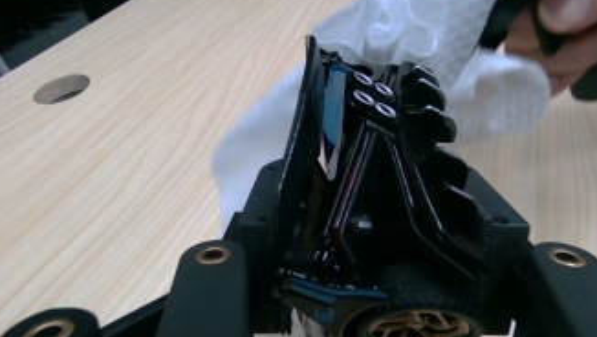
camera depth of the spot at pixel (561,284): 58 millimetres
farther from viewpoint the spot at pixel (200,266) vs the spot at pixel (588,173): the spot at pixel (588,173)
spatial distance the spot at pixel (200,266) to the spot at pixel (588,173): 262 millimetres
the spot at pixel (202,11) depth beyond the spot at pixel (530,325): 410 millimetres
